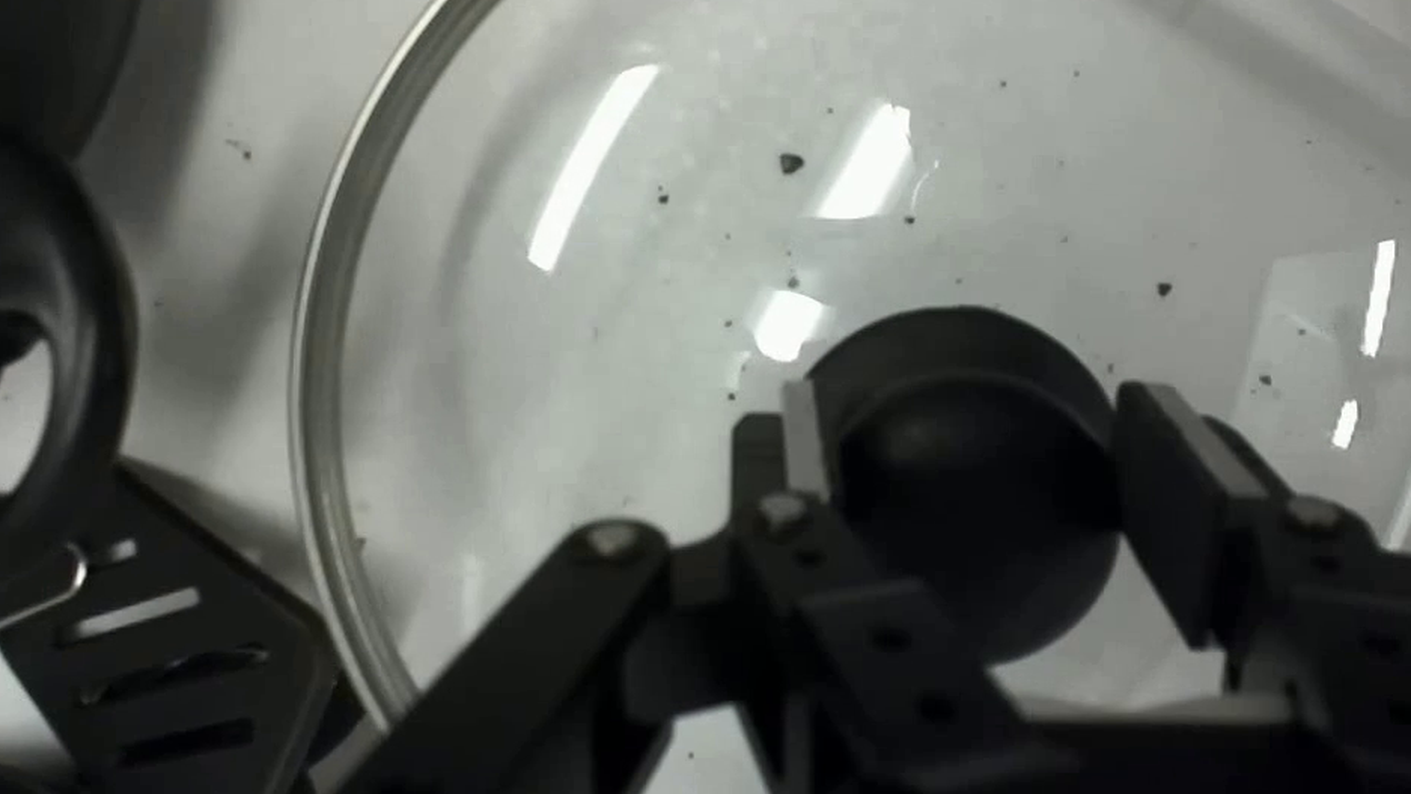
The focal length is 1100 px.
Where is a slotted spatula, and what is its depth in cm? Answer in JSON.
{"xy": [164, 708], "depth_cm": 28.1}
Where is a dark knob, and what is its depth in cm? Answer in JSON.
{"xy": [985, 577], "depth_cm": 16.8}
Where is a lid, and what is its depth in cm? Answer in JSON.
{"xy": [1008, 238], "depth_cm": 27.5}
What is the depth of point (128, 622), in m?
0.28
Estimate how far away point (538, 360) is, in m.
0.28
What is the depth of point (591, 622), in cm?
10.5
